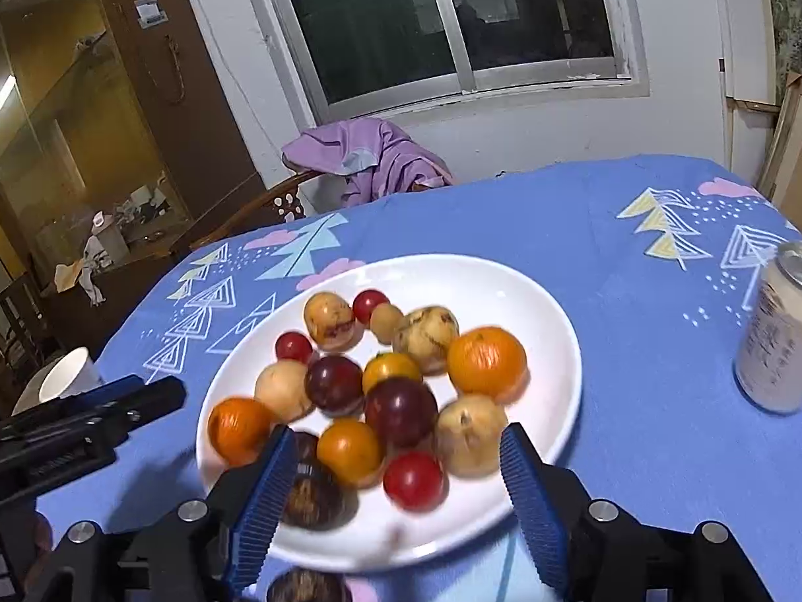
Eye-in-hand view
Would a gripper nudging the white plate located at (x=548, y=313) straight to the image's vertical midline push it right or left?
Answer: Left
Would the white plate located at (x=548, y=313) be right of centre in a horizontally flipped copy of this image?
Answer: No
